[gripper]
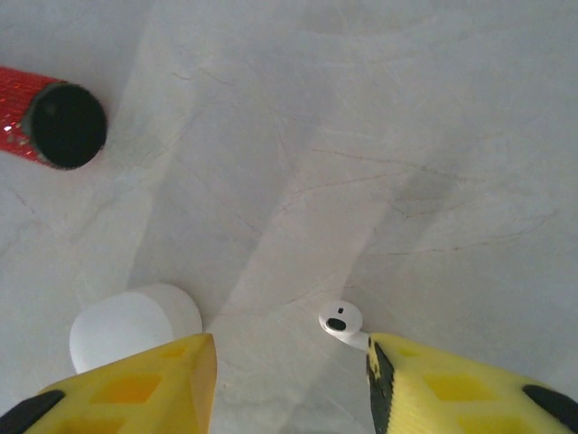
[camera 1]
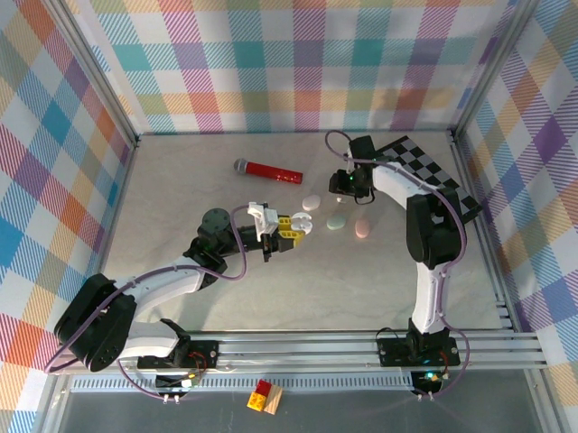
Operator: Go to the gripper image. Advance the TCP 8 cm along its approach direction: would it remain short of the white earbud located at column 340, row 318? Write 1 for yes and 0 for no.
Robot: 0
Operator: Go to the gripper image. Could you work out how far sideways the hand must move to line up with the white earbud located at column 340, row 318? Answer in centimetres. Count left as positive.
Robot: -1.9
